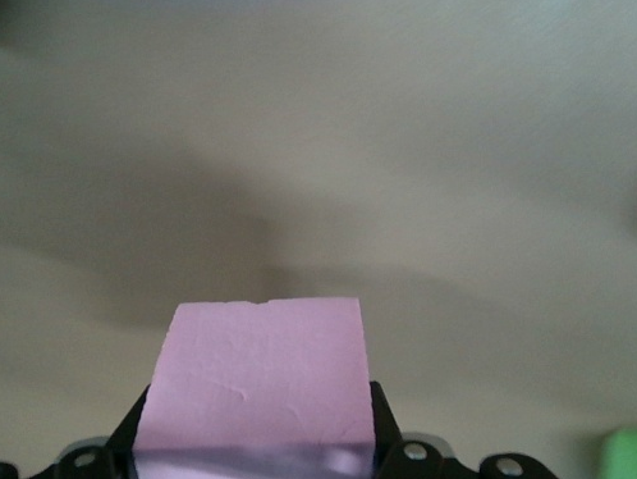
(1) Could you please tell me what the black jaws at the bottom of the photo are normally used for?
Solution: Gripping and holding objects.
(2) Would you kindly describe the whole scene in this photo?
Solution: A pale pink block with a slightly chipped top edge sits between black gripper parts with metal screws at the bottom of the view. Behind it is a plain, greyish-beige surface with soft, blurry shadows across it. A small part of something green is visible at the lower right edge.
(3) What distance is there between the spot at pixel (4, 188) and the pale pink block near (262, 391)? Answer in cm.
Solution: 15.7 cm
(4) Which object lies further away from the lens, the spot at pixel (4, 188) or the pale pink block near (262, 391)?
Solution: the spot at pixel (4, 188)
